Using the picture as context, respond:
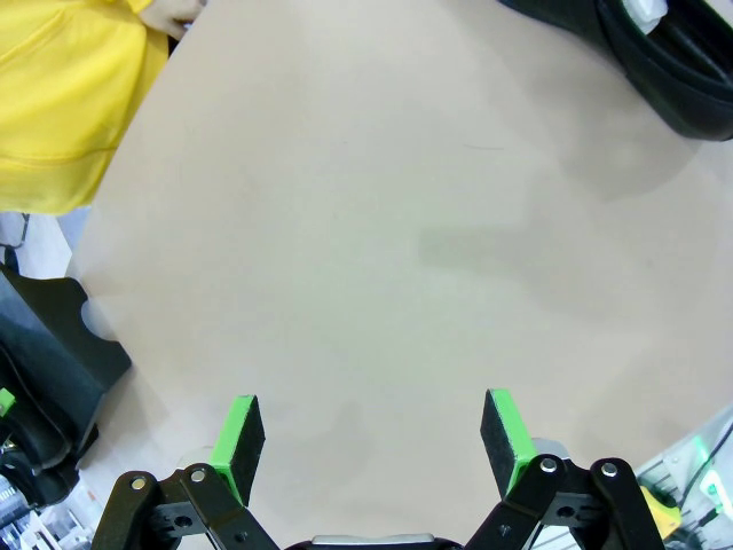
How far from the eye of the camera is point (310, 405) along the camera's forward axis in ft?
1.28

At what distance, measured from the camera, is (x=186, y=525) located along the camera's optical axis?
0.09 m

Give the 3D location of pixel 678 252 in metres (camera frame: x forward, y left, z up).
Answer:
(0.244, -0.229, 0.023)

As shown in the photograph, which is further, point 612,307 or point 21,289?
point 21,289

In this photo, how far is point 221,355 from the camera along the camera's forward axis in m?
0.42

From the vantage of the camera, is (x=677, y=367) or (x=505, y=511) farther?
(x=677, y=367)

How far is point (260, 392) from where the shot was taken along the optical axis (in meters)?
0.41

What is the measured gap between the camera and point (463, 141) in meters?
0.28

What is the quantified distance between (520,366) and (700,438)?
1.041ft

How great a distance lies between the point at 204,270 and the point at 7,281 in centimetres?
30.3

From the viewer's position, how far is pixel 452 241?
306 mm

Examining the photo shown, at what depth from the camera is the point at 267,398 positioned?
407 mm

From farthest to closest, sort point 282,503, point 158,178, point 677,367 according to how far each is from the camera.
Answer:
point 282,503
point 158,178
point 677,367

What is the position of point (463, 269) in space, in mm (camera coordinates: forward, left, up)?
(308, -73, 10)

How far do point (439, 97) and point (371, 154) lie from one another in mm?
68

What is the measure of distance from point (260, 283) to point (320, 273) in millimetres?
64

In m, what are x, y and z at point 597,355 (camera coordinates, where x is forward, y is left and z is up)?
(0.284, -0.177, -0.055)

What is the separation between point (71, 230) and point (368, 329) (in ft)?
7.55

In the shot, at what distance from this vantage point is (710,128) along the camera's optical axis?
19.4 centimetres

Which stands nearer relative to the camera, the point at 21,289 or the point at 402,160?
the point at 402,160

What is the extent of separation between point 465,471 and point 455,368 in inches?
4.17

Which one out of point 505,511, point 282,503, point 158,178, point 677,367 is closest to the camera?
point 505,511

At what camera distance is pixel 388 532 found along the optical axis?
0.40 m
